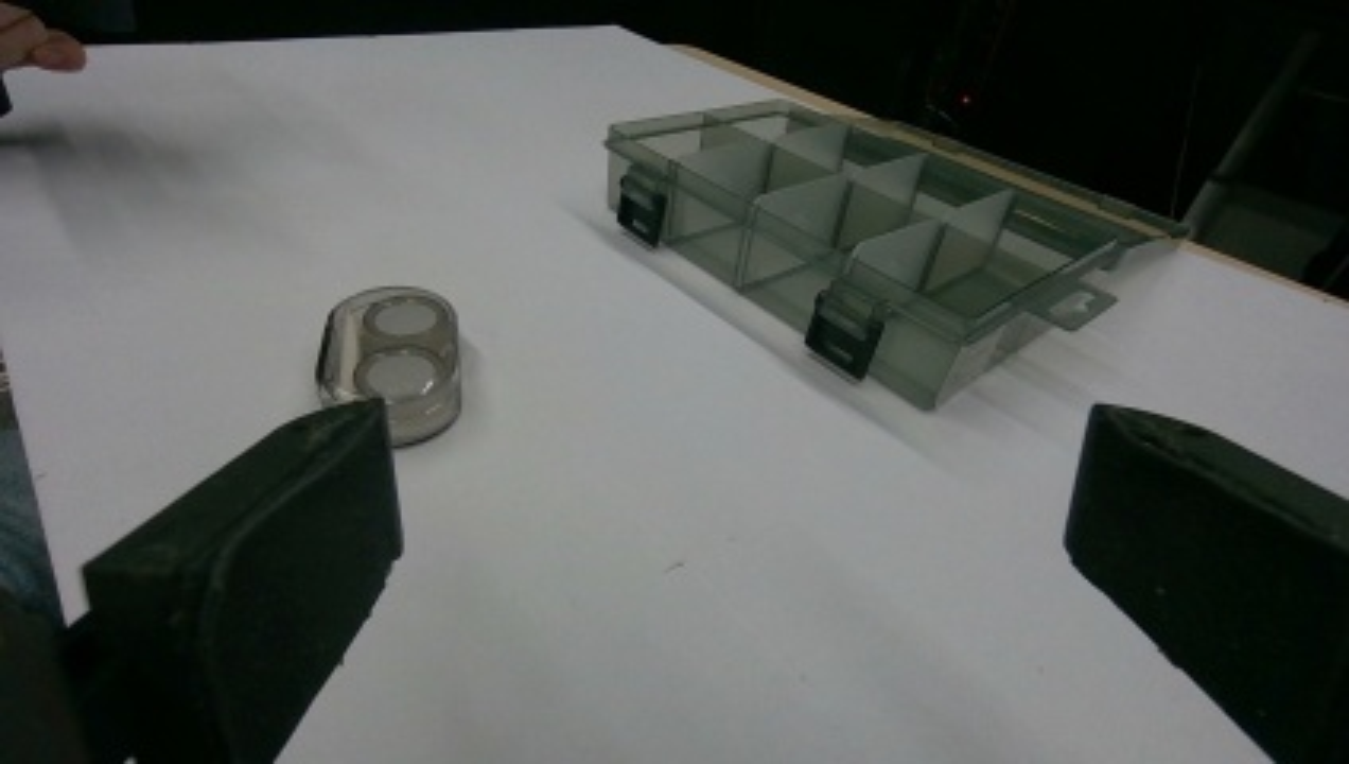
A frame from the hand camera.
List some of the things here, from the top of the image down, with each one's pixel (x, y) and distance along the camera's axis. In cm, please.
- clear plastic container: [901, 262], 27.5 cm
- clear plastic container: [396, 345], 21.4 cm

